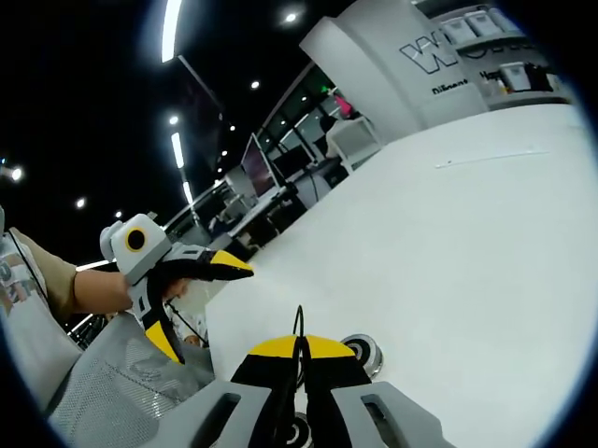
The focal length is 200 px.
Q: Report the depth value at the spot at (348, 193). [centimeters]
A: 58.7
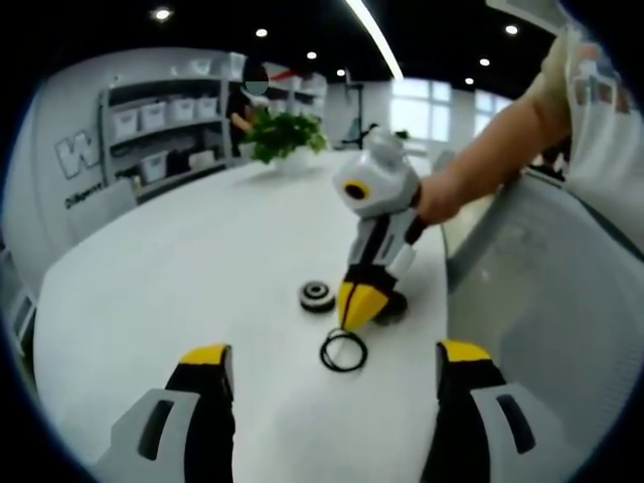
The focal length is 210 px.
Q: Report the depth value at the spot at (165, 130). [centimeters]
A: 135.9
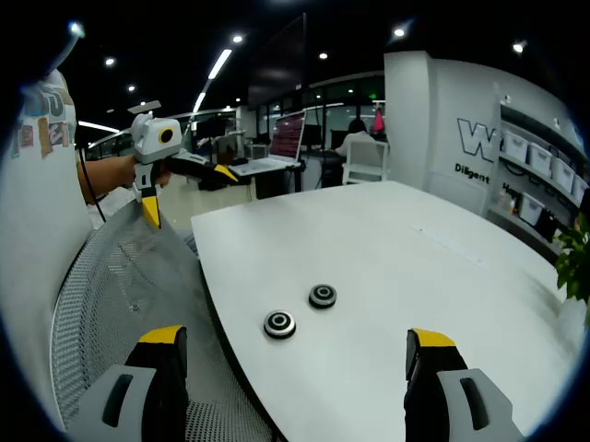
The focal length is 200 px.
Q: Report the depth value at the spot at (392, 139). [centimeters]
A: 208.5
